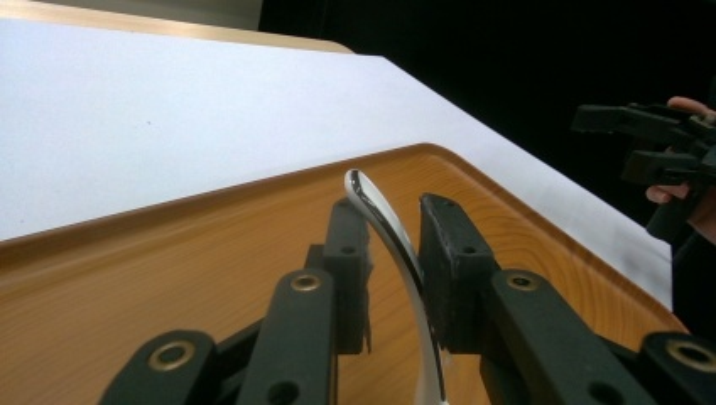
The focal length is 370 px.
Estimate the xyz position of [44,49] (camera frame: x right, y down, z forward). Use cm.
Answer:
(-22.2, -10.8, 25.7)

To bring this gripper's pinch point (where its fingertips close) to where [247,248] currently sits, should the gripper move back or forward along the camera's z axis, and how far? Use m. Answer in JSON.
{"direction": "forward", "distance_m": 0.073}

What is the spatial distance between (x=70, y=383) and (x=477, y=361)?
17.0cm

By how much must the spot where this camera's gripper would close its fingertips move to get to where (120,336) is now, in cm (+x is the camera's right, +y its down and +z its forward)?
(-9.6, 4.1, 1.8)

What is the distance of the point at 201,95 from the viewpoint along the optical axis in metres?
0.293

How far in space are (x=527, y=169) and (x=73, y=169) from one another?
459 mm

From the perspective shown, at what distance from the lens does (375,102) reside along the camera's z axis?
0.438 m

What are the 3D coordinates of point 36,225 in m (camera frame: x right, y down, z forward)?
(-0.138, 0.010, 0.156)

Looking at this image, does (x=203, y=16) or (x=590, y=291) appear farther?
(x=203, y=16)

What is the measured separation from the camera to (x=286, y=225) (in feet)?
0.690

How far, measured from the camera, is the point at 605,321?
10.41 inches

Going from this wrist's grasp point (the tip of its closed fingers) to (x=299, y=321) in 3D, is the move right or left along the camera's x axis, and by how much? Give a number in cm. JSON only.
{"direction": "left", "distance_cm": 1.9}

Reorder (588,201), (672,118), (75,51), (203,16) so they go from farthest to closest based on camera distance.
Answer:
1. (203,16)
2. (588,201)
3. (672,118)
4. (75,51)

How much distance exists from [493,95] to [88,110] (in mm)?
1127

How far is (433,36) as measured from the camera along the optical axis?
121.2 centimetres

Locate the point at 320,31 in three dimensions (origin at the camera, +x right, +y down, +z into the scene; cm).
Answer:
(-14.6, -65.6, 139.3)

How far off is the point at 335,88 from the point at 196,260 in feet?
0.987

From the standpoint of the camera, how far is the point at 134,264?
0.509 feet

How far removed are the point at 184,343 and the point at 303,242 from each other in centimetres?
14.8

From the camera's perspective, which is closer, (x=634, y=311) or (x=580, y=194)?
(x=634, y=311)

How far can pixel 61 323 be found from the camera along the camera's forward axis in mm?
127

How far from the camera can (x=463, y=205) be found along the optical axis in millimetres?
317

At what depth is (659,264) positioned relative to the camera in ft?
1.297

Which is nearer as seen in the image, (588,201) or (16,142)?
(16,142)

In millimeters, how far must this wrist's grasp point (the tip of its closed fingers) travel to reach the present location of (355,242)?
34

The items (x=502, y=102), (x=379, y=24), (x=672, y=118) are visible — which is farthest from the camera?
(x=379, y=24)

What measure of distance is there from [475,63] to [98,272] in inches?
47.46
